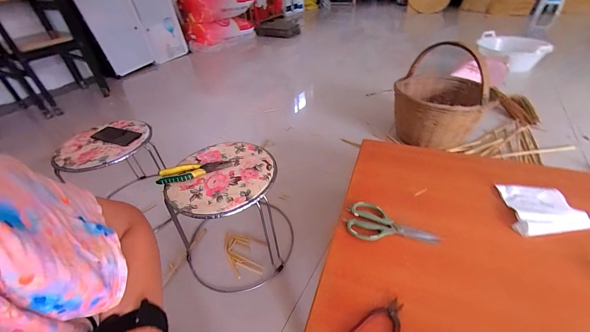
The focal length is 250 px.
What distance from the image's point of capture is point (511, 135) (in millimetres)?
1217

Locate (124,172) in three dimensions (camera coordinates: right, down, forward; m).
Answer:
(-0.736, 0.027, 1.096)

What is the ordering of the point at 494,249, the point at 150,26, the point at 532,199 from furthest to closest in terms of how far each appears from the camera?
the point at 150,26 > the point at 532,199 > the point at 494,249

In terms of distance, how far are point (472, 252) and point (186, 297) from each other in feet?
2.417

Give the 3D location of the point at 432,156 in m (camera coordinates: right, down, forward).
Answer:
(0.428, -0.030, 0.793)

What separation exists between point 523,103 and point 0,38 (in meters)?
2.849

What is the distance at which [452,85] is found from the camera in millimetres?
1296

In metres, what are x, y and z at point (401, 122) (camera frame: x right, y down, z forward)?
(0.519, -0.211, 1.241)

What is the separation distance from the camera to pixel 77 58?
1.862m

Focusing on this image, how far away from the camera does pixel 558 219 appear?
0.582 metres

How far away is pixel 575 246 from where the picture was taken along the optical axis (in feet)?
1.751

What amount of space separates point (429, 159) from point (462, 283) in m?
0.394

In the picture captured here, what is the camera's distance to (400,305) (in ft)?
1.532

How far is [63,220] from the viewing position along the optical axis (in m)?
0.227

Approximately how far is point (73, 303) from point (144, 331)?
3.19 inches

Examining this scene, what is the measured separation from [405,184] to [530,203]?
285 millimetres

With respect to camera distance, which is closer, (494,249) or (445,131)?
(494,249)

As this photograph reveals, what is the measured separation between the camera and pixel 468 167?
0.752 m

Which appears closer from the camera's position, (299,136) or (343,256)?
(343,256)

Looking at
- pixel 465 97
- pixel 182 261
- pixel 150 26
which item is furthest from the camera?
pixel 150 26

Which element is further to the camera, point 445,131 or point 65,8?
point 65,8

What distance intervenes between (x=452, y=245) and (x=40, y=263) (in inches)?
25.83

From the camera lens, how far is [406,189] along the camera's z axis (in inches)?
27.60
